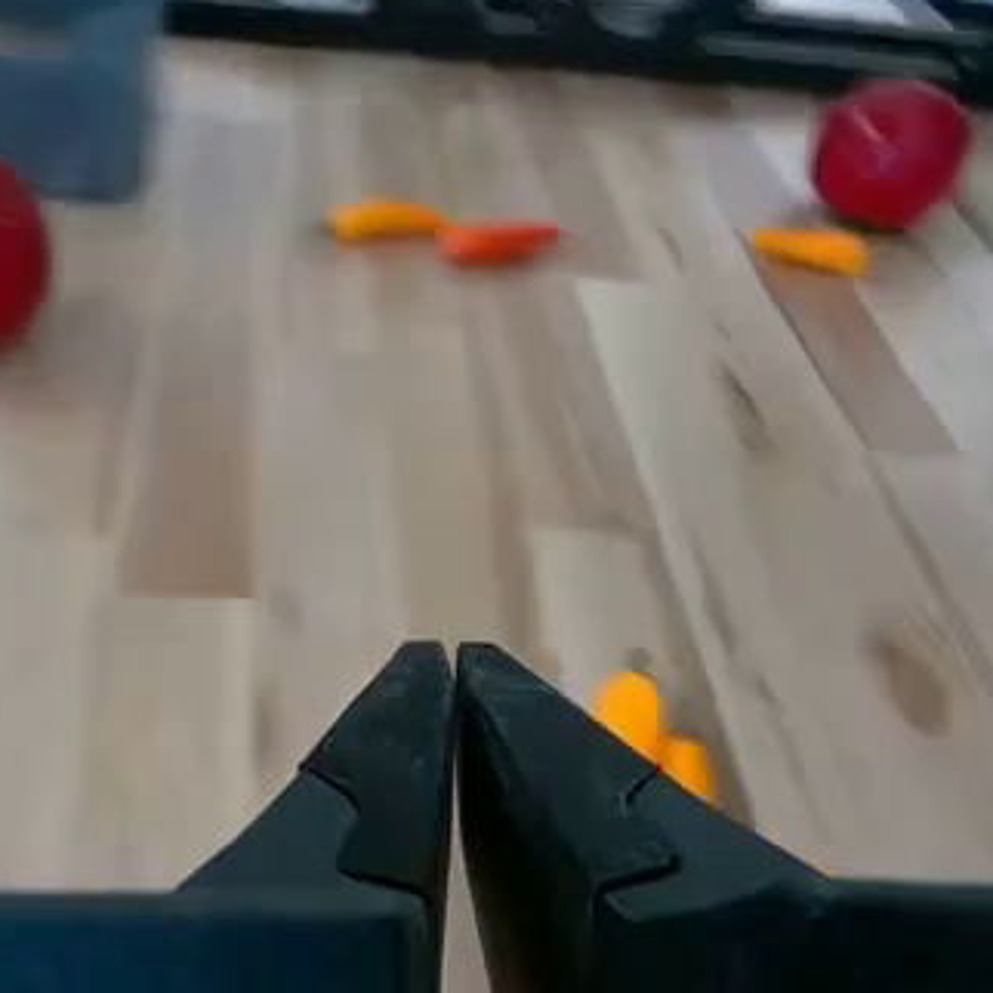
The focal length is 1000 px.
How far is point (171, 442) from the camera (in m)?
0.328
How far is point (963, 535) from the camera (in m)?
0.342
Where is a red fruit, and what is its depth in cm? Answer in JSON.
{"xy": [892, 146], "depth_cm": 44.6}
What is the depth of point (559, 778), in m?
0.073
